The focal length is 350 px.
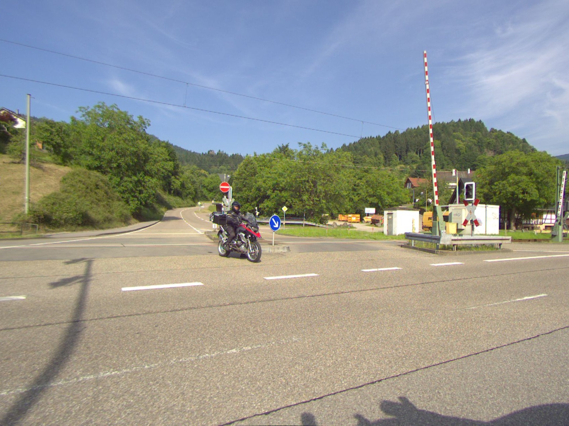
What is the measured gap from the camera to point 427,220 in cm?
4420

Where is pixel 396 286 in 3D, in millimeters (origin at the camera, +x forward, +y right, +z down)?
(7396, 2361, 1487)

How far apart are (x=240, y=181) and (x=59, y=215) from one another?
162ft

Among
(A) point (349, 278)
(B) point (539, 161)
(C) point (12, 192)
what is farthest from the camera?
(B) point (539, 161)

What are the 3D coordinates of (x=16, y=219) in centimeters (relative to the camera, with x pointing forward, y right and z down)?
(2150, -1654, 42)

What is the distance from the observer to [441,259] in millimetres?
11811

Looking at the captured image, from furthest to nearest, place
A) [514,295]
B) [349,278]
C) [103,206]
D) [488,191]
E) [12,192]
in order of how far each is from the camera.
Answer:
1. [488,191]
2. [103,206]
3. [12,192]
4. [349,278]
5. [514,295]

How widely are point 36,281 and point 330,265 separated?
6921 mm

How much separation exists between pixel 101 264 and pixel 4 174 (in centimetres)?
2680

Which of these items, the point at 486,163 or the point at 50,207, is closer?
the point at 50,207

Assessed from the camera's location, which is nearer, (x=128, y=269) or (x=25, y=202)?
(x=128, y=269)

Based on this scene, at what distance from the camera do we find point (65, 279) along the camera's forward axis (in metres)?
7.11

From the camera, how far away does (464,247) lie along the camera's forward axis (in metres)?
14.8

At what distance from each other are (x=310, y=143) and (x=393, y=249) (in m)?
37.1

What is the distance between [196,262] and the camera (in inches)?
389

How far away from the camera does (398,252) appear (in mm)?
13717

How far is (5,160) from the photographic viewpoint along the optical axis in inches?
1261

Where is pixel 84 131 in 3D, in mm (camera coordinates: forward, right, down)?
(41743, -23916, -9341)

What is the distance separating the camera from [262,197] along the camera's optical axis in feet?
204

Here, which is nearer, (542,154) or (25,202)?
(25,202)

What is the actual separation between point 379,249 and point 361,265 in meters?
4.89

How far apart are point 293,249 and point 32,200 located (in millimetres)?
21010

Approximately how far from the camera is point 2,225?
69.7ft
